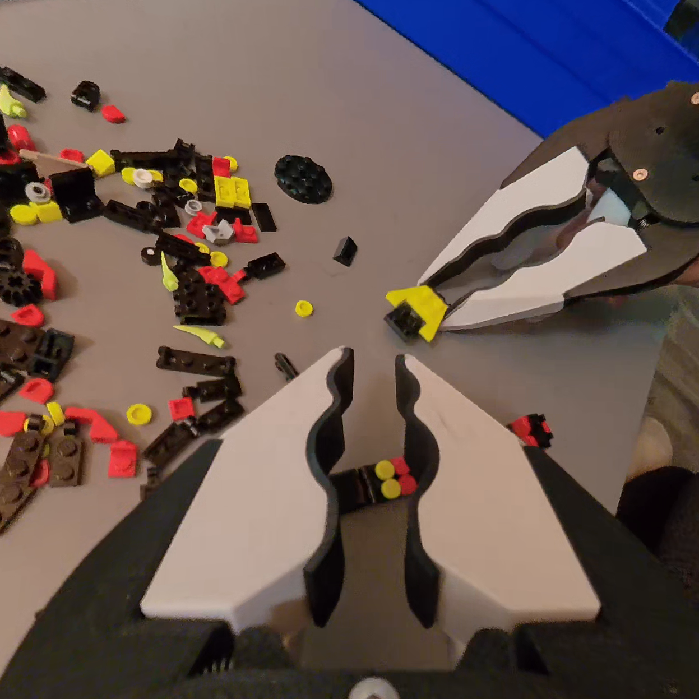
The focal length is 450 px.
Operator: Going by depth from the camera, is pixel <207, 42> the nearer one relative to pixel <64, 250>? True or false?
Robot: False.
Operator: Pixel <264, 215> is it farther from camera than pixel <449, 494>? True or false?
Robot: True.
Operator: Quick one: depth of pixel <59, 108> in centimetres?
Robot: It's about 22.9 centimetres away.
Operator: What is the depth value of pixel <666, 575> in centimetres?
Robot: 6.1 centimetres.
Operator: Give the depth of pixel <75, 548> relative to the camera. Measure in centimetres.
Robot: 14.1 centimetres.
